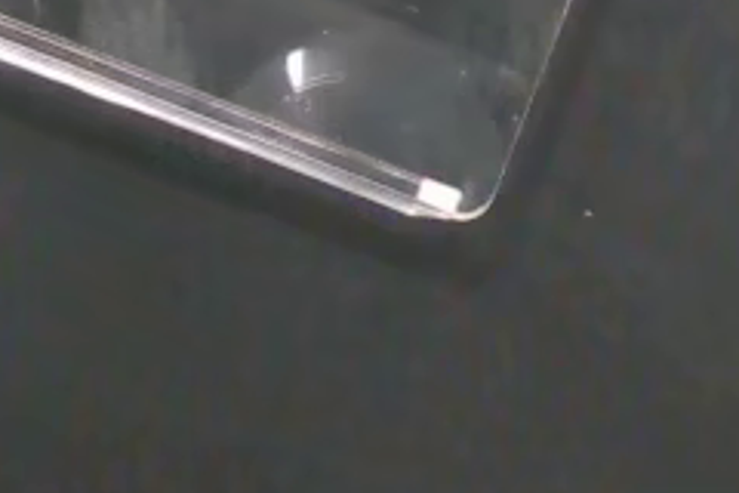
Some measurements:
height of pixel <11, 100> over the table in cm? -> 0.0 centimeters
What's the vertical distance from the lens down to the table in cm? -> 30.5 centimeters
